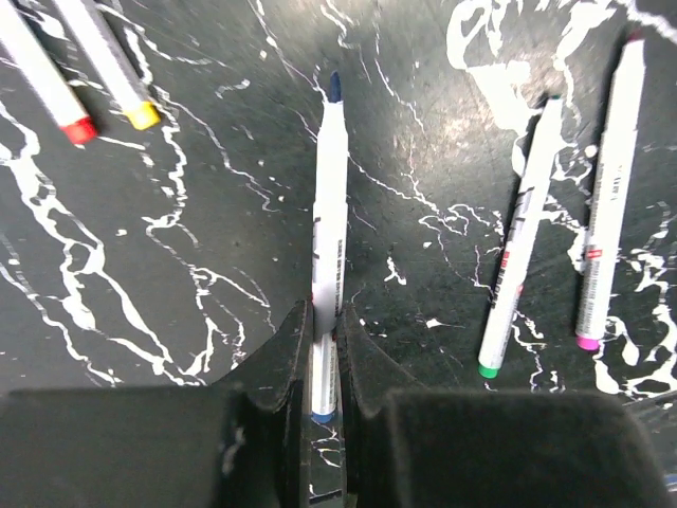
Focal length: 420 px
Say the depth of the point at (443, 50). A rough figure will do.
14 centimetres

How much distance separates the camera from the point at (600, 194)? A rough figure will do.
16 centimetres

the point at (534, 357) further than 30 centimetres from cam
no

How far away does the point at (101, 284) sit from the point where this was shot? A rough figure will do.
20 centimetres

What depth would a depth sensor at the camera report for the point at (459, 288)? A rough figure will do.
19 centimetres

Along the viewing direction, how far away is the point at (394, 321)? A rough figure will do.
20 centimetres

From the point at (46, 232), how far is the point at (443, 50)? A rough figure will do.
19 centimetres

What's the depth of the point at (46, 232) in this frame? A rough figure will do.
19 centimetres

